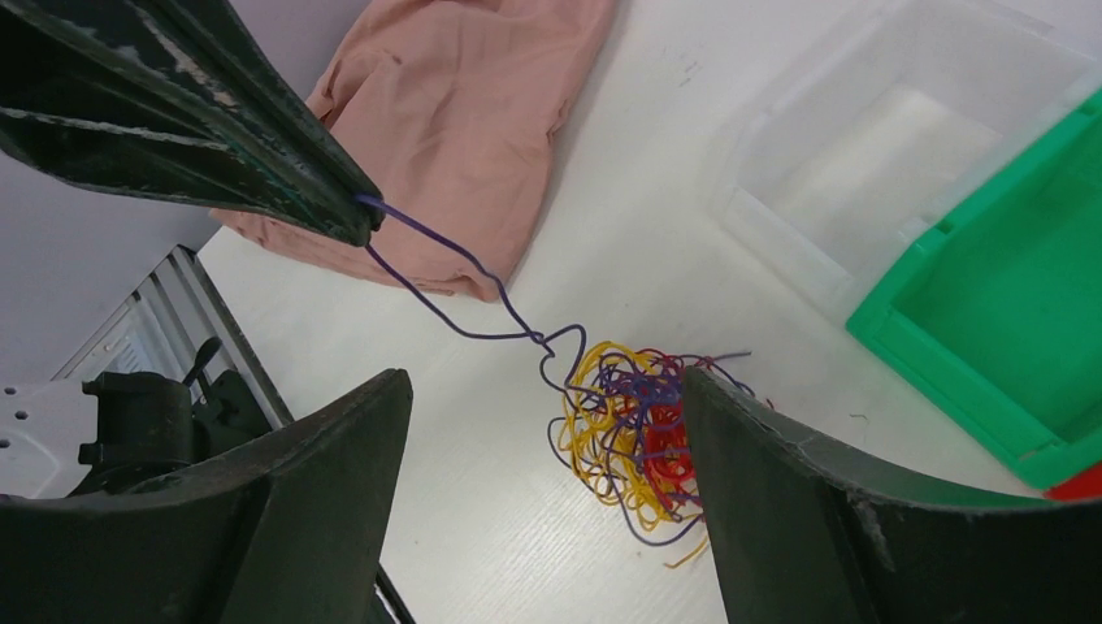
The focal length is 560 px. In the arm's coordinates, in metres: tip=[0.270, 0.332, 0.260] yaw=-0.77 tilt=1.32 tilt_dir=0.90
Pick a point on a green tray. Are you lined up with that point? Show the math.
Green tray: at (977, 317)
Where the gripper would land if lowered vertically: (677, 480)
Offset right in the image ≈ 0.182 m
Offset up in the image ≈ 0.086 m
Image right, in the arm's axes = (cos(yaw), sin(yaw)) = (cos(-0.77), sin(-0.77)) = (0.718, -0.696)
Image up, in the arm's axes = (-sin(yaw), cos(yaw)) = (0.696, 0.718)
Move = offset right × image right + offset up × image up = 0.182 × (0.718, -0.696) + 0.086 × (0.696, 0.718) = (0.191, -0.065) m
New position = tip + move = (0.270, 0.332) + (0.191, -0.065) = (0.461, 0.267) m
Length of the move = √(0.191² + (-0.065)²) = 0.202 m
Lined up (within 0.02 m)? 0.202 ≥ 0.02, so no
